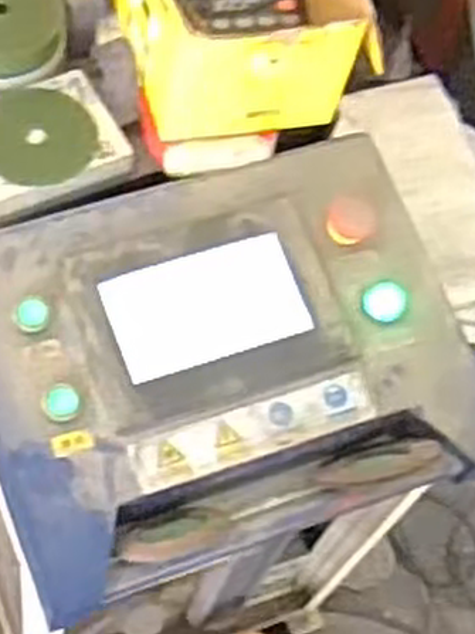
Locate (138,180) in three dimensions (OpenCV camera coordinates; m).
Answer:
(-0.084, -0.115, 0.892)

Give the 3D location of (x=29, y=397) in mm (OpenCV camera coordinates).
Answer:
(-156, 60, 779)

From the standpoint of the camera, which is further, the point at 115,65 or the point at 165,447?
the point at 115,65

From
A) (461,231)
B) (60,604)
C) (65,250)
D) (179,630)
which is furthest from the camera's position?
(461,231)

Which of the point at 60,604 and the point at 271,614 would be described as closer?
the point at 60,604

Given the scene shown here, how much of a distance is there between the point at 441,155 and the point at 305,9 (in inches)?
23.64

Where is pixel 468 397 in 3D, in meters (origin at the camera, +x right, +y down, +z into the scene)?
(0.178, 0.063, 0.855)

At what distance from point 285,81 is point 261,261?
0.146 m

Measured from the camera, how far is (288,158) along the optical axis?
88.1 cm

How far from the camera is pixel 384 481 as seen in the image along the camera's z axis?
0.843 metres

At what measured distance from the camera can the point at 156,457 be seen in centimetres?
78.9

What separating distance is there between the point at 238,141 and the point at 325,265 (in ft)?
0.425

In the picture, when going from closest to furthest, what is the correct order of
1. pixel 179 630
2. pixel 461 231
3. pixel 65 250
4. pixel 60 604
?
1. pixel 60 604
2. pixel 65 250
3. pixel 179 630
4. pixel 461 231

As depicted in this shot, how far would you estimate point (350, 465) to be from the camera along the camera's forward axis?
844mm

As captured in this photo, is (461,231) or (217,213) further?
(461,231)

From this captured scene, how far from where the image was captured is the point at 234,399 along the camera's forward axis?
0.816 metres

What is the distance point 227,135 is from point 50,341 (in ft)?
0.765

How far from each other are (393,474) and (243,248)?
21.1cm

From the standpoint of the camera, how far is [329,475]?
2.751 feet

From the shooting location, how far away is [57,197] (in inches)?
32.92

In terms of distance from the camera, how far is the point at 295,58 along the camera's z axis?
845mm

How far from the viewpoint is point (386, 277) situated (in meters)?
0.880

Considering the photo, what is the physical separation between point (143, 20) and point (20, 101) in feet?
0.397
